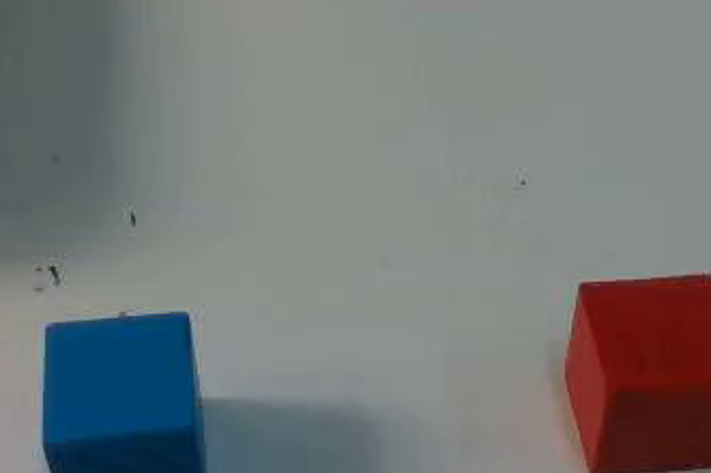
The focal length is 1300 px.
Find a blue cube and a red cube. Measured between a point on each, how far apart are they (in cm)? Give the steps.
Blue cube: at (121, 390), depth ≈ 42.9 cm
Red cube: at (660, 375), depth ≈ 43.1 cm
Offset across the image ≈ 17.7 cm
Depth offset = 43.1 - 42.9 = 0.2 cm
Total distance = sqrt(offset across the image^2 + depth offset^2) = sqrt(17.7^2 + 0.2^2) = 17.7 cm
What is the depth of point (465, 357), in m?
0.503
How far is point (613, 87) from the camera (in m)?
0.609
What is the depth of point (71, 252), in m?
0.541
